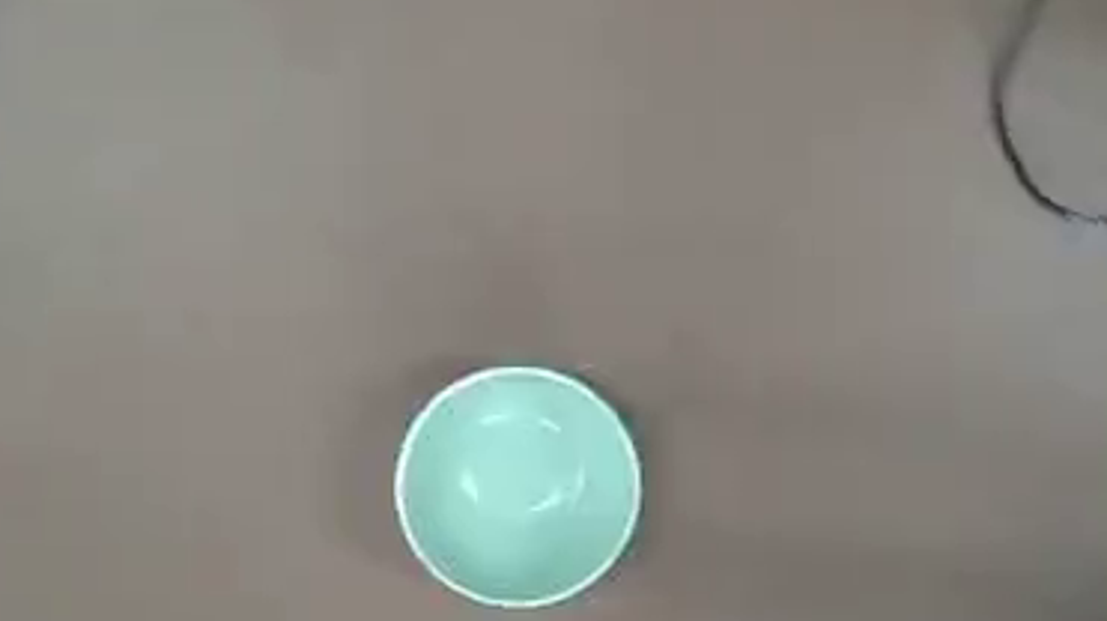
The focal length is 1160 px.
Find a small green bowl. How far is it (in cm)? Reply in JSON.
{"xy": [517, 476], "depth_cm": 60.9}
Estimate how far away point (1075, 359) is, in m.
0.63
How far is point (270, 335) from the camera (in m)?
0.61
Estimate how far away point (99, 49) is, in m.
0.58
